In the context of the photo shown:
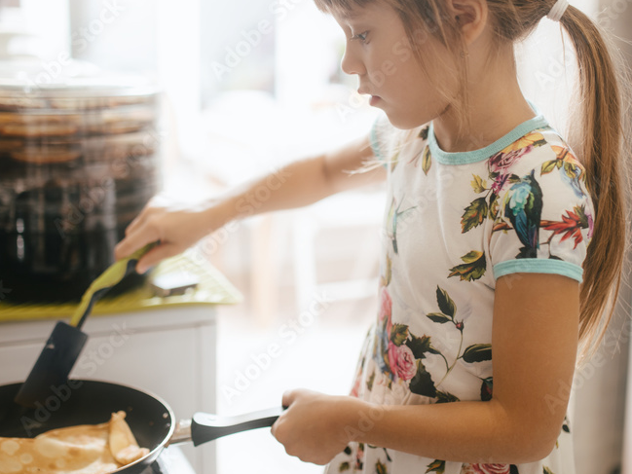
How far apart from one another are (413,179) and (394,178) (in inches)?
1.7

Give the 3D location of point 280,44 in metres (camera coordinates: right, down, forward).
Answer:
(-0.16, -0.89, 3.43)

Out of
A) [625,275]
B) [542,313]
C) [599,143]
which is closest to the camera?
[542,313]

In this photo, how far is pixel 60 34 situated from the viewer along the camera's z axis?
2.69m

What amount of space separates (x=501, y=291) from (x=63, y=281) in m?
0.57

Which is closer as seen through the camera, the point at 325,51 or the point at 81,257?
the point at 81,257

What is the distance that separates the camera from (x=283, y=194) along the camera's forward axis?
3.22 feet

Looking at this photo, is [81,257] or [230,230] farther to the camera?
[230,230]

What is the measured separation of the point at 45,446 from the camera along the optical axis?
0.78 meters

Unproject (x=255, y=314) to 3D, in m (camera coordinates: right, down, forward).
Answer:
(-0.25, 0.32, 3.10)

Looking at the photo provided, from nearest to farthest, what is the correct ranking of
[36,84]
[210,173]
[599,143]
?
[599,143], [36,84], [210,173]

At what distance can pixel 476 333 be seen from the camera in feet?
2.42

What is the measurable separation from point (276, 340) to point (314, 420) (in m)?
2.18

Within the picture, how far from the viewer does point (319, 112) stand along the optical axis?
3.42 metres

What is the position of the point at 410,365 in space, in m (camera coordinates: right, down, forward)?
(0.10, 0.13, 0.79)

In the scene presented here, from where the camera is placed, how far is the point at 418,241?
78 cm

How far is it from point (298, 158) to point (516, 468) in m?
0.47

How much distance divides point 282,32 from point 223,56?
11.6 inches

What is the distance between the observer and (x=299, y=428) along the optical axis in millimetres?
687

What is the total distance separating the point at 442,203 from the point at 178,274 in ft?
1.44

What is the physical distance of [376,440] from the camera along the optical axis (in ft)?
2.25

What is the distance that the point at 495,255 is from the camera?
2.25 feet
